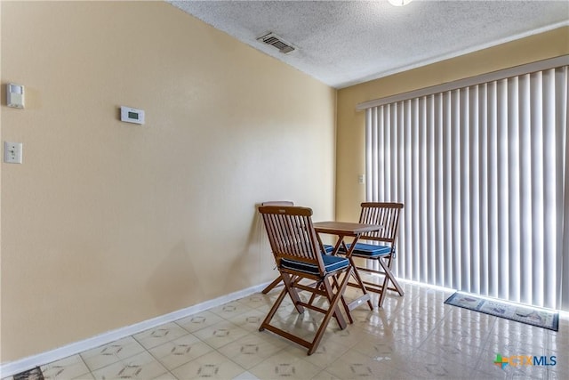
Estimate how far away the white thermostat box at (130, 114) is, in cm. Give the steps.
Edges: (119, 113), (144, 118)
Actual span ≈ 18.5 cm
Span in pixels = √((144 - 119)² + (118 - 113)²) = 25 px
Focal length ≈ 280 px
Depth = focal length · actual span / span in pixels = 280 · 18.5 / 25 = 207.2 cm
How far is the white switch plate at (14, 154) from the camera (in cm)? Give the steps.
Edges: (13, 142), (13, 163)
Actual span ≈ 12.3 cm
Span in pixels = 163 - 142 = 21 px
Depth = focal length · actual span / span in pixels = 280 · 12.3 / 21 = 164.0 cm
